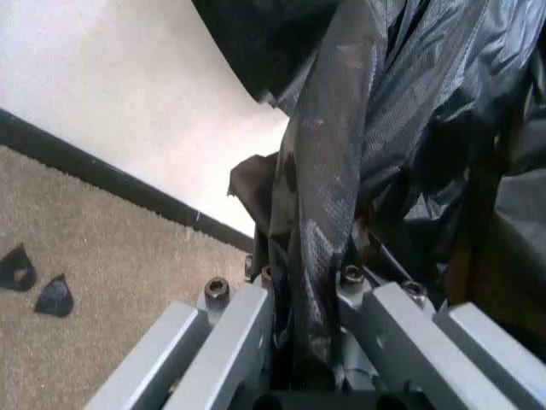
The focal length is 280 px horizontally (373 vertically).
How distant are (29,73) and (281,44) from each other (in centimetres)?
31.1

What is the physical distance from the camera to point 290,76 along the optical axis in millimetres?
268

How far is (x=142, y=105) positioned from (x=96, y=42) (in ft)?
0.282

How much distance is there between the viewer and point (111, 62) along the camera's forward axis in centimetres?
34.1

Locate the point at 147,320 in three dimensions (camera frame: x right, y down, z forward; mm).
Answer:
(-233, 162, 517)

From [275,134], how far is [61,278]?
378mm

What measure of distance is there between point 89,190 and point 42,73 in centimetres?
18.5

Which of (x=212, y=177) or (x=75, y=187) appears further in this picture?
(x=212, y=177)

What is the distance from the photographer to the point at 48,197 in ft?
1.393

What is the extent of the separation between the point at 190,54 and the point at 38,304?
332mm

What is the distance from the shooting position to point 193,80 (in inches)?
15.03

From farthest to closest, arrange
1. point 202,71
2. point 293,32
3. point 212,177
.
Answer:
point 212,177, point 202,71, point 293,32

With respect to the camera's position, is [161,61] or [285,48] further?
[161,61]

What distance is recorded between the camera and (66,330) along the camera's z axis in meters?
0.400

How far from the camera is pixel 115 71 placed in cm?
34.9

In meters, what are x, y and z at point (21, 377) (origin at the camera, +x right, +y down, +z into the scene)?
(-0.314, 0.162, 0.347)

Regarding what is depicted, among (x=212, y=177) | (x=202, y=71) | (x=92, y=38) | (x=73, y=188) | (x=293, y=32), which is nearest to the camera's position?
(x=293, y=32)

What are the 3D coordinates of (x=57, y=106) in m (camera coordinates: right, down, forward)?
(-0.289, -0.101, 0.372)

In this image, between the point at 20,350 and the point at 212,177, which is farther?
the point at 212,177

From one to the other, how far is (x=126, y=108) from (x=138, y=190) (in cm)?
17.0

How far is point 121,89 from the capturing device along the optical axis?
1.215ft

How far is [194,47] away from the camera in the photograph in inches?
13.59

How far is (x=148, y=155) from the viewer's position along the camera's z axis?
0.478 meters
